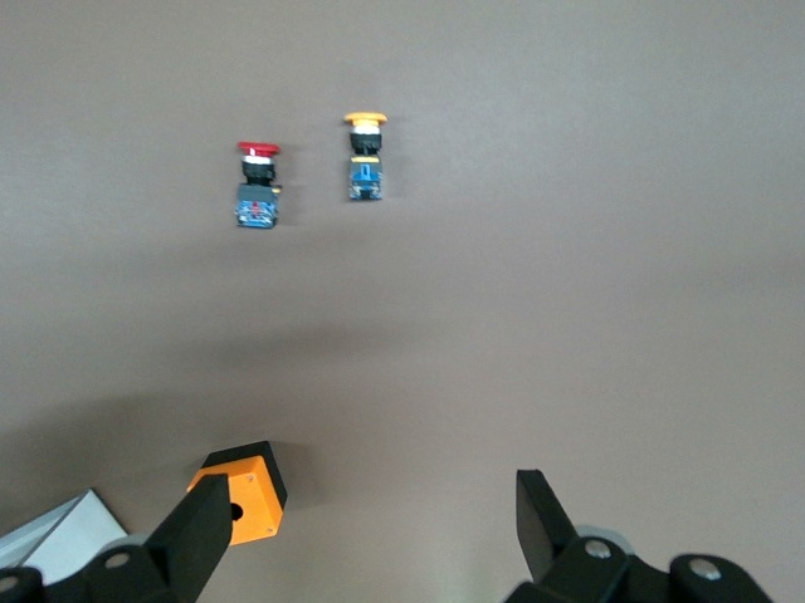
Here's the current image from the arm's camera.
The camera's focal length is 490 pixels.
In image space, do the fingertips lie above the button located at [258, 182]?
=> No.
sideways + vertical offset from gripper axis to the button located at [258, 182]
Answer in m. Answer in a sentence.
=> The in-plane displacement from the gripper axis to the button located at [258, 182] amounts to 0.124 metres to the left and 0.138 metres up.
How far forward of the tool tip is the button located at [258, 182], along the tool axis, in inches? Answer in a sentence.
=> Only counting the approach direction, the button located at [258, 182] is forward of the fingertip plane by 12.2 inches.
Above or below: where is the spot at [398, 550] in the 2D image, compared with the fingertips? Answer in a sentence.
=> The spot at [398, 550] appears below the fingertips in the 2D image.
